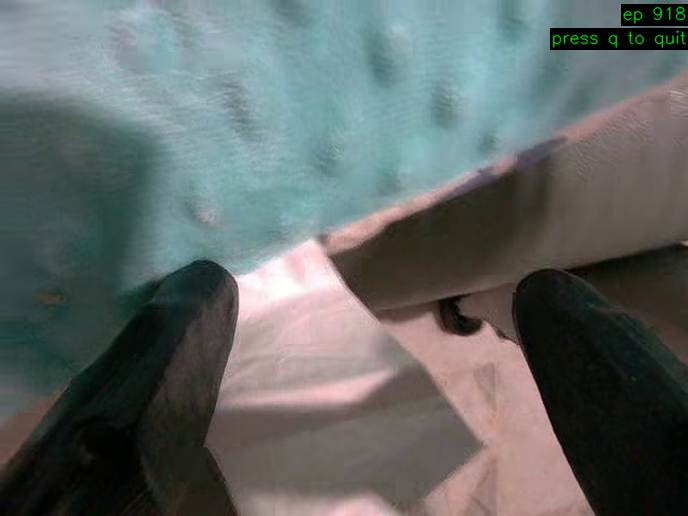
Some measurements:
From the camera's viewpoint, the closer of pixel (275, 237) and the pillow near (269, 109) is the pillow near (269, 109).
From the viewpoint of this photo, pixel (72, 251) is 7.8cm away.
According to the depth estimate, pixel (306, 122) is 8.6cm from the camera.
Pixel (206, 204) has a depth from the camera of 8.5cm.
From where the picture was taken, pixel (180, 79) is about 7.2cm away.
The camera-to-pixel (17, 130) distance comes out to 6.8cm.
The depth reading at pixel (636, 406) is 6.3cm.
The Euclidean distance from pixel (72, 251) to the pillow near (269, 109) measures 4.3cm.
